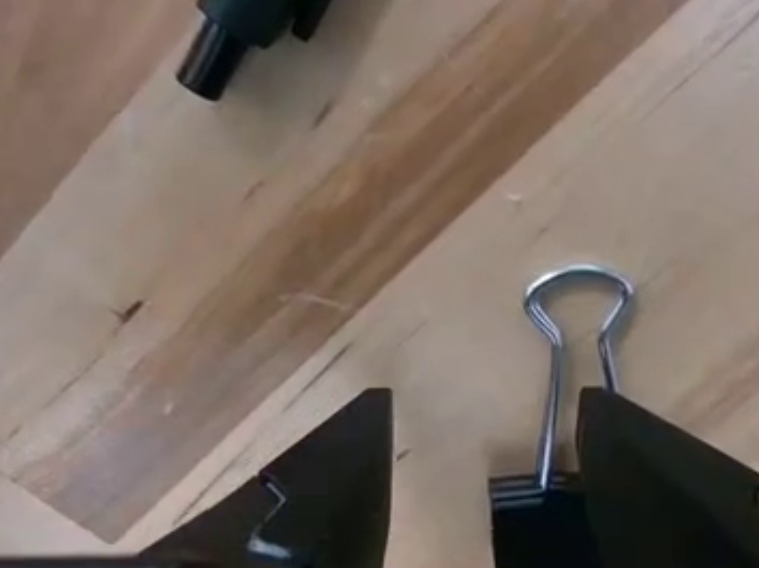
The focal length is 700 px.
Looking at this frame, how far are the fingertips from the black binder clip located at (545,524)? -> 0.020 metres in a straight line.
